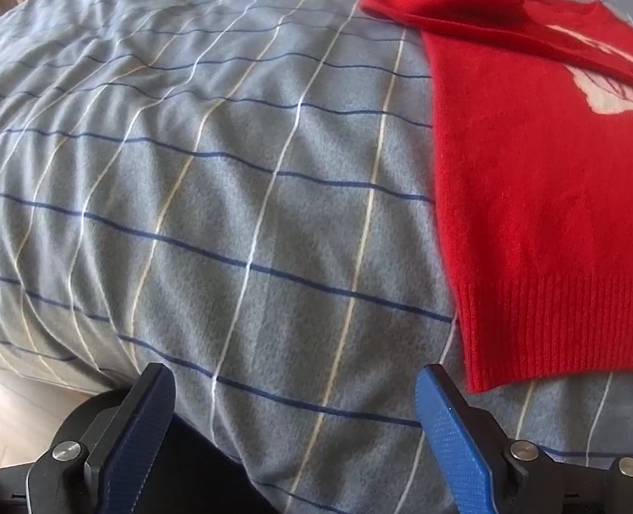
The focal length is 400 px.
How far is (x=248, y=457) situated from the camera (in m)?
0.160

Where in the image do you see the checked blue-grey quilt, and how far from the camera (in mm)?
(167, 126), 207 mm

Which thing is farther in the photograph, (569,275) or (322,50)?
(322,50)

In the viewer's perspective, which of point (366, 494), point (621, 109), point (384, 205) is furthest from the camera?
point (621, 109)

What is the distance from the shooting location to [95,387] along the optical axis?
0.224m

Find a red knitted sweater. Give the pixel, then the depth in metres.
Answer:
(589,196), 0.171 metres

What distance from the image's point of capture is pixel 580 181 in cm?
17.6

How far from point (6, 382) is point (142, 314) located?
843mm

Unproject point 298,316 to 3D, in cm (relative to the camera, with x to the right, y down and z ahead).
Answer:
(-0.7, 2.5, 16.8)

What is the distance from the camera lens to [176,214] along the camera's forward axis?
0.598 feet

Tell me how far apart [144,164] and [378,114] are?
0.129 meters

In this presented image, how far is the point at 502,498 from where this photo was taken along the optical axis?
2.43 inches

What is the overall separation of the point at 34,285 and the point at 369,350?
0.595 feet

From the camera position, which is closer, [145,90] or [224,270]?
[224,270]

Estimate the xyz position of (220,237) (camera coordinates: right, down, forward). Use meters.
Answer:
(-0.043, -0.009, 0.178)

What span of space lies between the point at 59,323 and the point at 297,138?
164mm

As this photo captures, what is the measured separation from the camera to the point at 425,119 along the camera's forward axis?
0.686 ft

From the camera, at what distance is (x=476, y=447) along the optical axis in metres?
0.075

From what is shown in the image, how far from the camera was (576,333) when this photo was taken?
15.4cm
